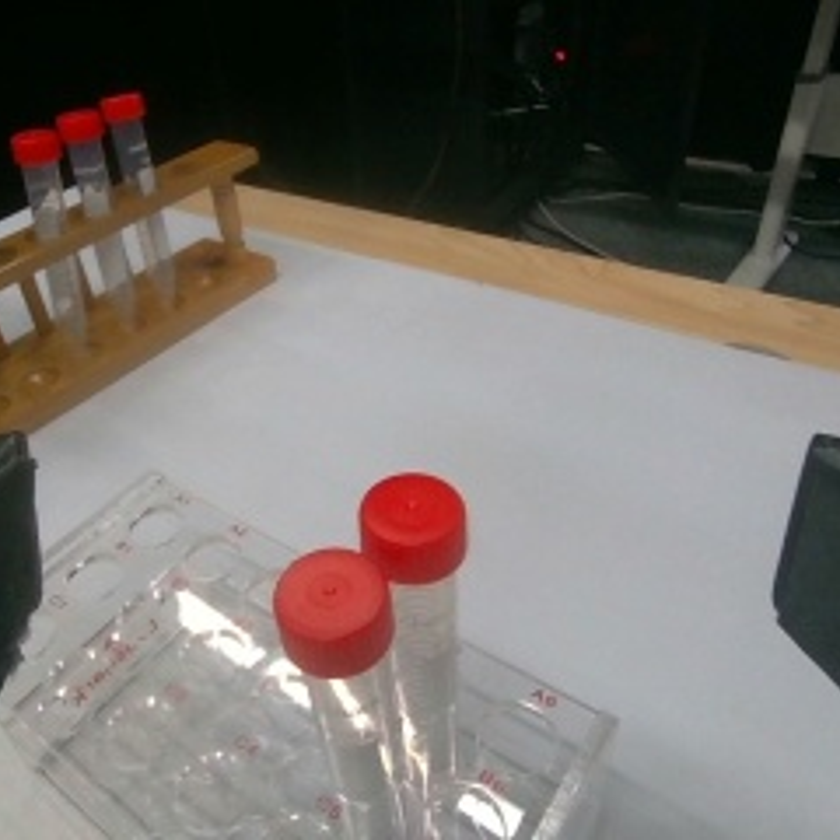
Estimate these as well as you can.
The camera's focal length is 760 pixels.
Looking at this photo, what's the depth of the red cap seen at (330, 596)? 132 millimeters
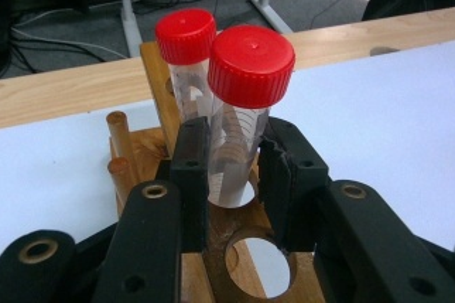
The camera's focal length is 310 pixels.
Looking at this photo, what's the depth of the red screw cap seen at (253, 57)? 66 millimeters
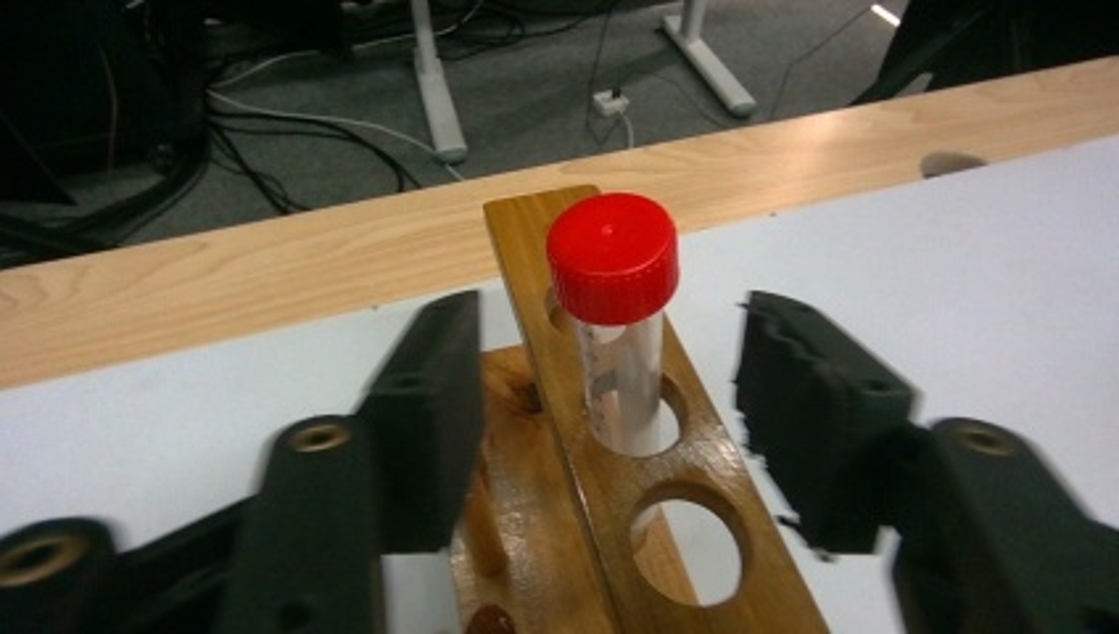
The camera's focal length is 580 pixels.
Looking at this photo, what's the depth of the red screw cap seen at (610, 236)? 89 millimeters
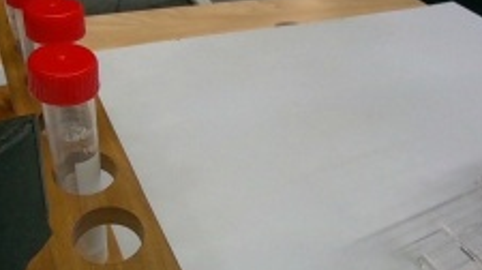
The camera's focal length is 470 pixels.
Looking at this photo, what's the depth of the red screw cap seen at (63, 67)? 141 millimeters
